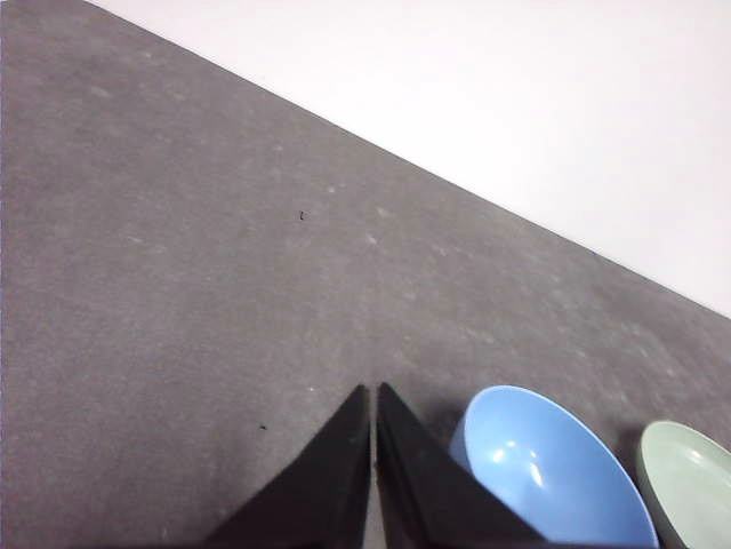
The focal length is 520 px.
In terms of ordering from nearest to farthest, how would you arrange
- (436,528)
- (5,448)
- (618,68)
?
(436,528) < (5,448) < (618,68)

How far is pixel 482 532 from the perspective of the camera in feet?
0.222

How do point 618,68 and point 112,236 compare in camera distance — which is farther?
point 618,68

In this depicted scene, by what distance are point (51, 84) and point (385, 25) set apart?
0.382 m

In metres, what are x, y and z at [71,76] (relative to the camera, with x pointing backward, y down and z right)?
(-0.478, -0.183, -0.278)

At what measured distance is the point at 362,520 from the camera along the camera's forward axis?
0.106 metres

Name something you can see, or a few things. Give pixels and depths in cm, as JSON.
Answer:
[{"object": "blue bowl", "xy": [549, 475], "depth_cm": 35.7}, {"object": "plate", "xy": [691, 479], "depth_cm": 48.7}]

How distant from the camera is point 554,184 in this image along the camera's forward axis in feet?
2.607

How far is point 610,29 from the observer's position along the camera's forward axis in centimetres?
66.2

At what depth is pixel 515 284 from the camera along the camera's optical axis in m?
0.621

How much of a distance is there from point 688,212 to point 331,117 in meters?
0.584

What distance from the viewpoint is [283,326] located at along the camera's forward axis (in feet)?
1.209

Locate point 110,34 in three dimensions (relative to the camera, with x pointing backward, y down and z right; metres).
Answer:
(-0.580, -0.268, -0.294)

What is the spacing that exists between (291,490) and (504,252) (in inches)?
24.79

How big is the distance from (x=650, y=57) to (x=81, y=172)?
0.686 m

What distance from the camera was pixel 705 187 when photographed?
80.8cm

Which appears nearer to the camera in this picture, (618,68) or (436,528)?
(436,528)

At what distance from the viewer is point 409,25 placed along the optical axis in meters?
0.651
